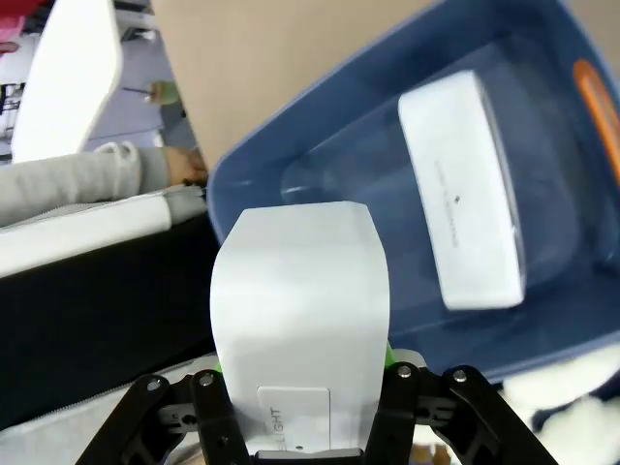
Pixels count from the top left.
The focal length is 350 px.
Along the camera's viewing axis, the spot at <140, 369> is 35.1 cm out.
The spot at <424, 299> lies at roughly 27.7 cm from the camera.
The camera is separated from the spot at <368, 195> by 28.6 cm.
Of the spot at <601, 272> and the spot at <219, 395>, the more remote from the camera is the spot at <601, 272>.
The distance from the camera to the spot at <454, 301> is 19.2 cm.
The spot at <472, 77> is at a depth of 16.2 cm.
